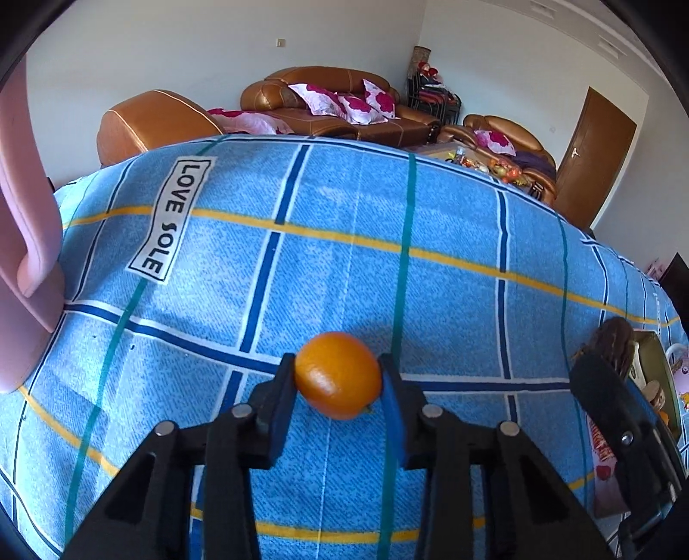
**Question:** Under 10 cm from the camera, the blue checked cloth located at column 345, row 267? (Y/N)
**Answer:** N

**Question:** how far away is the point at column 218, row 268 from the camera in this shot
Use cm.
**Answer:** 13.9 cm

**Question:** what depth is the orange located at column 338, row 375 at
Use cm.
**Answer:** 9.5 cm

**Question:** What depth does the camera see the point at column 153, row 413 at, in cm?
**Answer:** 9.1 cm

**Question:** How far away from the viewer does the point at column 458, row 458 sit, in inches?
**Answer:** 2.2 in

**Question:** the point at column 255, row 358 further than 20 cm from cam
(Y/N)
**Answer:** N

